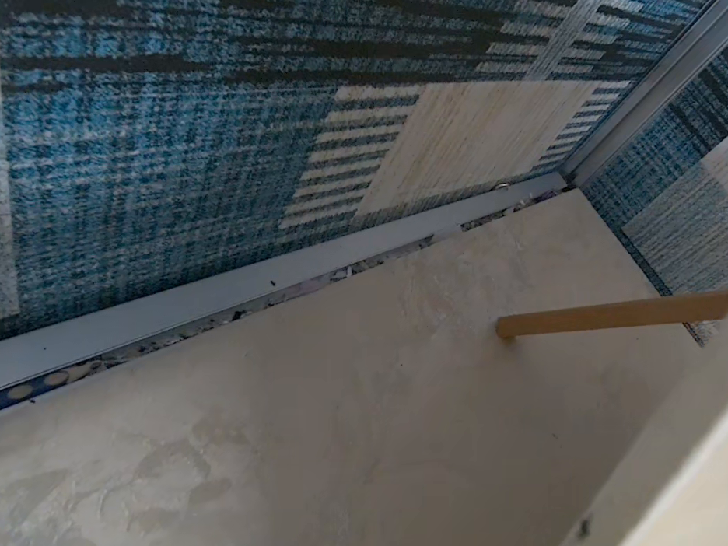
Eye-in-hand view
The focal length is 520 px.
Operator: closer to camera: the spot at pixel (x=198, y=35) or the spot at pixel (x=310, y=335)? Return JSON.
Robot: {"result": "spot at pixel (x=198, y=35)"}
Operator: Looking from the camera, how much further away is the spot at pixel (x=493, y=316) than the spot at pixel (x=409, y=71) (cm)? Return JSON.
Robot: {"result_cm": 10}
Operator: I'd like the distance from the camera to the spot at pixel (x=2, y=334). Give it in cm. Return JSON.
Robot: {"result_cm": 26}
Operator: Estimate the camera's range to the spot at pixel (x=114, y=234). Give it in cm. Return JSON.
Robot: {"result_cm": 26}
